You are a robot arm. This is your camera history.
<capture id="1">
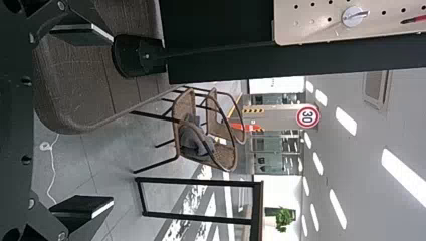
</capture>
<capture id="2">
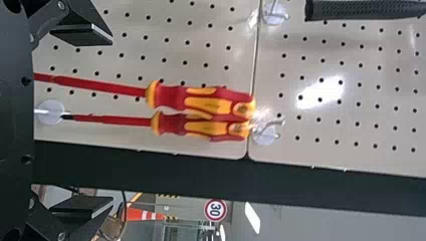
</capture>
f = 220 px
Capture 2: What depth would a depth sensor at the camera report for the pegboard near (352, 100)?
Approximately 0.32 metres
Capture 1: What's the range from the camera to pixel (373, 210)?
Approximately 3.23 metres
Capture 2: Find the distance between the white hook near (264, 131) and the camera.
Approximately 0.30 metres
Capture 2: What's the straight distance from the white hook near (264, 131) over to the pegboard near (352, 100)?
Approximately 0.14 metres
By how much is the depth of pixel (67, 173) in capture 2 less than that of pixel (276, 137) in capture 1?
7.16 metres
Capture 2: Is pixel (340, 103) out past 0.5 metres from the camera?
No
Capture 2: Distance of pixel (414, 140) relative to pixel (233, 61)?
Approximately 0.29 metres
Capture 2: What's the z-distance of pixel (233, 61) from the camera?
Approximately 0.31 metres
